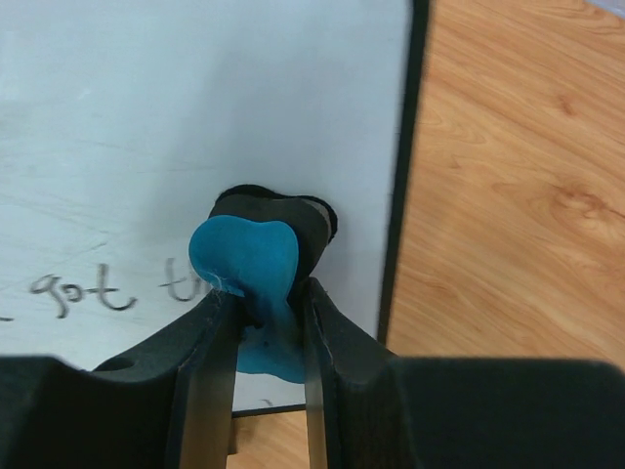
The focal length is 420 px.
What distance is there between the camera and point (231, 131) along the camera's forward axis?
0.379 feet

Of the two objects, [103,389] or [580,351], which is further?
[580,351]

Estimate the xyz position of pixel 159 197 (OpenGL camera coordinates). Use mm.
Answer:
(-47, 11, -127)

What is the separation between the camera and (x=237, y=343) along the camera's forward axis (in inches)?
4.96

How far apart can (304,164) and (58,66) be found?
0.225 ft

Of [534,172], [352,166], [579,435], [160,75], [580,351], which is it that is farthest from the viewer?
[534,172]

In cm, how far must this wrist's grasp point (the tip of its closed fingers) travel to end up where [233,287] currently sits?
3.2

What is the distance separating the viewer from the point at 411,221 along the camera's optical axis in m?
0.278

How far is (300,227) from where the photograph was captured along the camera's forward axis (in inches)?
4.49

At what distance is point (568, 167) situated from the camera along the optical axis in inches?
11.52

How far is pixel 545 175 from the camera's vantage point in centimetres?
29.1

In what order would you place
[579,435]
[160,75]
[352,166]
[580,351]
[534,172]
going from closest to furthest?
[579,435]
[160,75]
[352,166]
[580,351]
[534,172]

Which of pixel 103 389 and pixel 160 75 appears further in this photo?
pixel 160 75

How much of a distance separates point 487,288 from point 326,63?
0.695 feet

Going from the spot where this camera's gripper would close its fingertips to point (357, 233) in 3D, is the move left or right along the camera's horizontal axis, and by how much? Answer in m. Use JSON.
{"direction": "right", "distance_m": 0.030}

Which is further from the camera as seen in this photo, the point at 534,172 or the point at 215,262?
the point at 534,172

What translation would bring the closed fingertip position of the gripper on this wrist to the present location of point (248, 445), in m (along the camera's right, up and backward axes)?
(-0.023, -0.104, -0.093)

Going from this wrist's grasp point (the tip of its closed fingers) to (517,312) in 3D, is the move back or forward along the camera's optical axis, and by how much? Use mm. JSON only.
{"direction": "forward", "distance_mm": 120}

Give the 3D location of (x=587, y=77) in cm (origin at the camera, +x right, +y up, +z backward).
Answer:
(19.7, 11.3, -30.9)

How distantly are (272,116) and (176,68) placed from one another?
0.027 m

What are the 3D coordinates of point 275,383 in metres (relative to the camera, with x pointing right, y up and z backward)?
(-0.019, -0.075, -0.210)

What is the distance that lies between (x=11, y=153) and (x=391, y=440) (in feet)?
0.404

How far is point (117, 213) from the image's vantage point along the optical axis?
12.9 centimetres

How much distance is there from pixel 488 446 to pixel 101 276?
0.145 m

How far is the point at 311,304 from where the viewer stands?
0.117 meters

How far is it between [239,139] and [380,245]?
64 millimetres

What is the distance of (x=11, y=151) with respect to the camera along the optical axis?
111 mm
